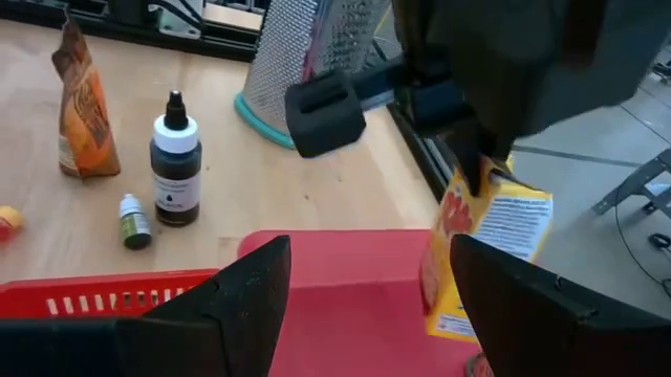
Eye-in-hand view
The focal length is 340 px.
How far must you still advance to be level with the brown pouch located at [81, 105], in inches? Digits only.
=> 6.0
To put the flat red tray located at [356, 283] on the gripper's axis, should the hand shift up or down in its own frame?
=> down
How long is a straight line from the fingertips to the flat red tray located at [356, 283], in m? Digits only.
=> 0.200
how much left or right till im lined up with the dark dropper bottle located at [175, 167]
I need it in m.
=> left: 0.124
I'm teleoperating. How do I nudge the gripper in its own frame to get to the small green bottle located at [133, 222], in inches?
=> left: 6.5 / down: 2.2 / forward: 5.3
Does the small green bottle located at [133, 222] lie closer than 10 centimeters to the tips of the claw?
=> No
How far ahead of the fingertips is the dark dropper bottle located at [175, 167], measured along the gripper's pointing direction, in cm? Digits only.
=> 13.1
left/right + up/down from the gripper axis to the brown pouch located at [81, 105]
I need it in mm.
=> left: 195 / up: 29
